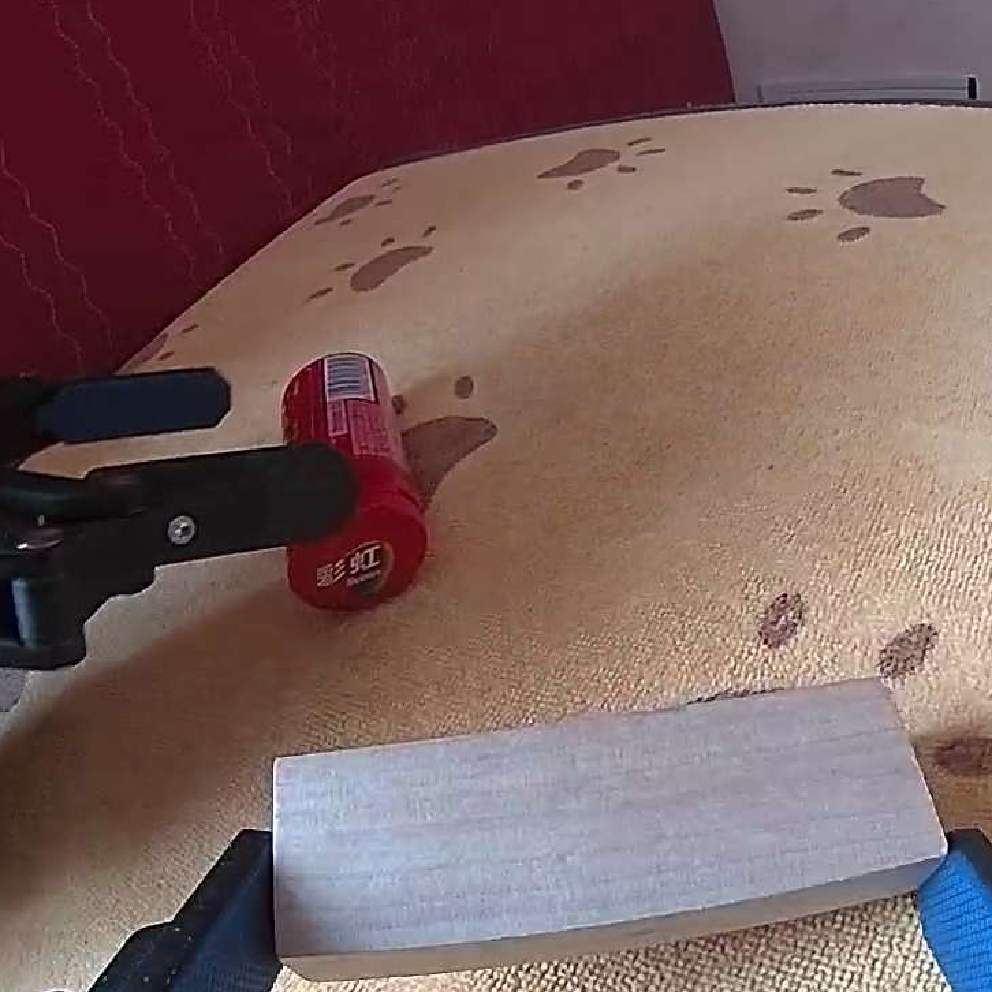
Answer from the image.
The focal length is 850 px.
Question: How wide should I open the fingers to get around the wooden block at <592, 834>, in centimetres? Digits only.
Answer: 3.2

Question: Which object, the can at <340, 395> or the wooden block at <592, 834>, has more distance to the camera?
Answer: can

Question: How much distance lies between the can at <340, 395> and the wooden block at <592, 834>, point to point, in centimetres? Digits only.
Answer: 15.5

